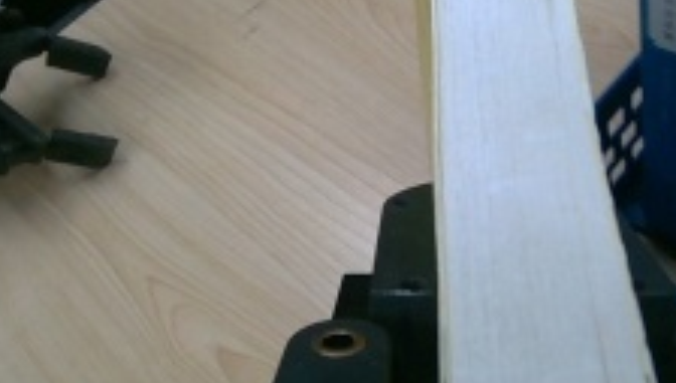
1. Give me the range from the camera to the point at (x=218, y=333). I need it in centimeters.
36.0 cm.
2. Of the blue holder wall near (x=623, y=134) and the point at (x=517, y=381), which one is farther from the camera?
The blue holder wall near (x=623, y=134).
3. What is the depth value of the point at (x=185, y=378)? I need it in centimeters.
35.2 cm.
4. What's the range from the camera to the point at (x=143, y=297)? I need it in centimeters.
39.3 cm.
